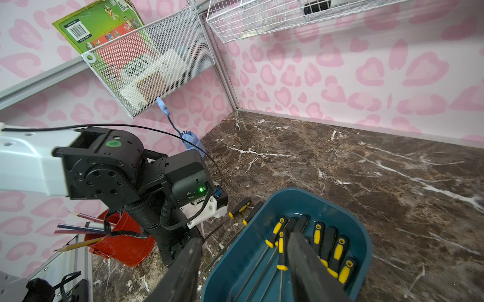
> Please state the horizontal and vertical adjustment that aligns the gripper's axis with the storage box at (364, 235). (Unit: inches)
6.5 in to the right, 4.4 in down.
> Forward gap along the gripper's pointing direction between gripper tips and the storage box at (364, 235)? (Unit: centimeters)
Roughly 9.9 cm.
